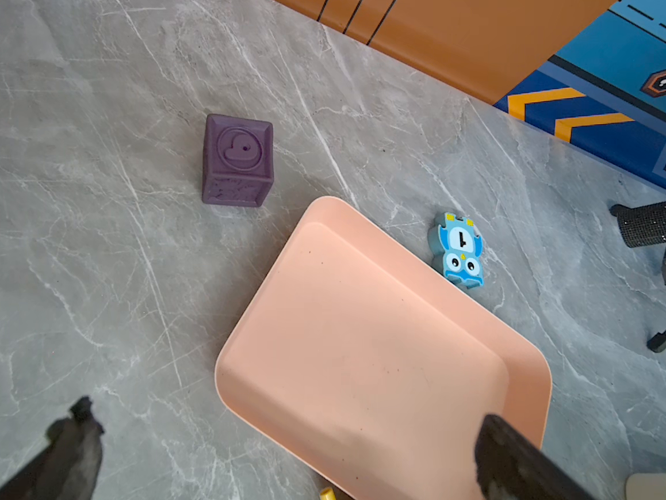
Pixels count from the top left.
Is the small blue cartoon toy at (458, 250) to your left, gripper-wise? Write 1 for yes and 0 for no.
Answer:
0
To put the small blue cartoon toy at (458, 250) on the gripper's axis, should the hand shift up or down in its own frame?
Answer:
Shift down.
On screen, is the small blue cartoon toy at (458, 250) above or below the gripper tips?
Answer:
The small blue cartoon toy at (458, 250) appears above the gripper tips in the picture.
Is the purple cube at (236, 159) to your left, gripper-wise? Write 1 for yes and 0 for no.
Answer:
1
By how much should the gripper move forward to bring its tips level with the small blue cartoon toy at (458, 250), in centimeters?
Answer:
The small blue cartoon toy at (458, 250): 27.6 cm.
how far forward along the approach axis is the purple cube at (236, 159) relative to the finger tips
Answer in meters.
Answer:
Around 0.240 m to go.
